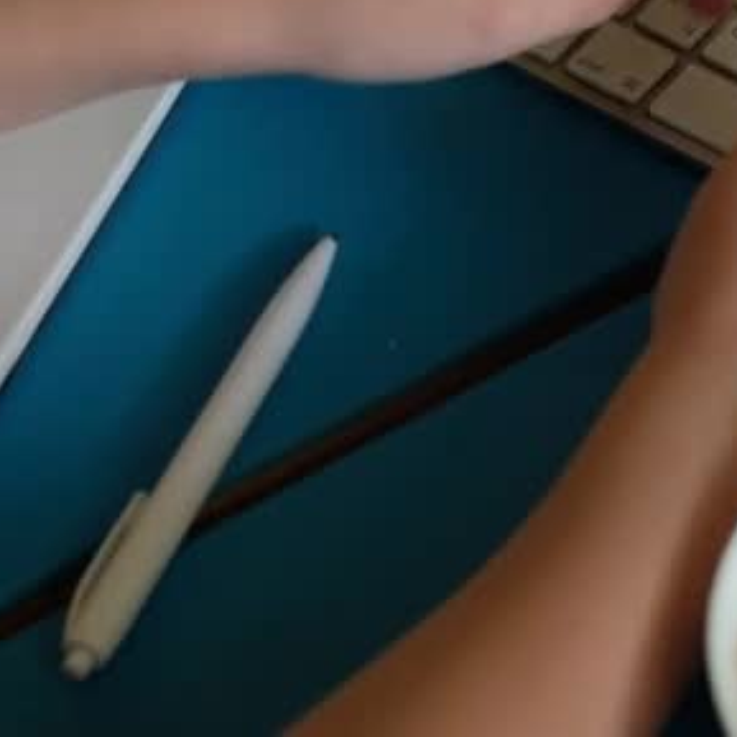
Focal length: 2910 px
How far from the camera would you say the pen clip is (inches)? Format: JSON
Answer:
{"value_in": 30.3}
distance camera pixel (x=192, y=554)
[inches] Format: JSON
Answer:
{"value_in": 30.5}
how far is it the white pen at (x=187, y=478) to the pen clip at (x=105, y=554)
[inches] Format: JSON
Answer:
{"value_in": 1.2}
Determine the distance from pixel (x=582, y=299) to pixel (x=192, y=554). [inches] Format: JSON
Answer:
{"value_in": 5.2}
The white pen is how far from the camera (inches)? Format: JSON
Answer:
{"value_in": 30.8}
